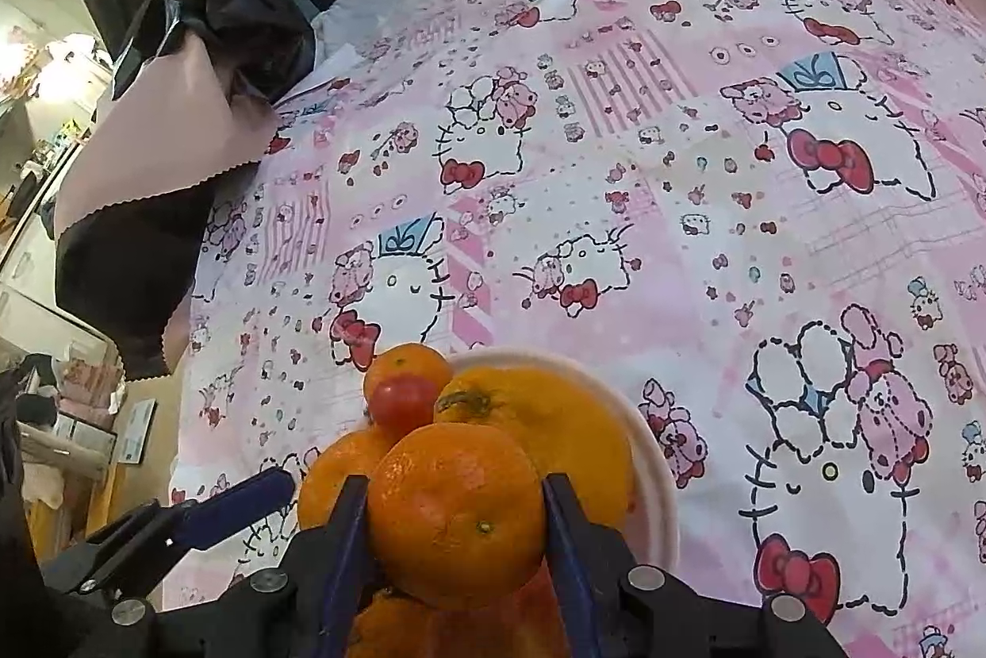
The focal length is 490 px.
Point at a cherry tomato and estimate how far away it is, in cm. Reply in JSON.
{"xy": [403, 399], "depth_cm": 22.5}
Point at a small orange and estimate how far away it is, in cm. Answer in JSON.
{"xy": [456, 507], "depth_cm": 10.0}
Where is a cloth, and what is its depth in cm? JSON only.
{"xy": [764, 145], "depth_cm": 22.4}
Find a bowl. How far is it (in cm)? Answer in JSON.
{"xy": [650, 532], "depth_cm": 18.4}
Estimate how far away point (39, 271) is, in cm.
179.1
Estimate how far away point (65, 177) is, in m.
0.38
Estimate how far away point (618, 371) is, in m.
0.23
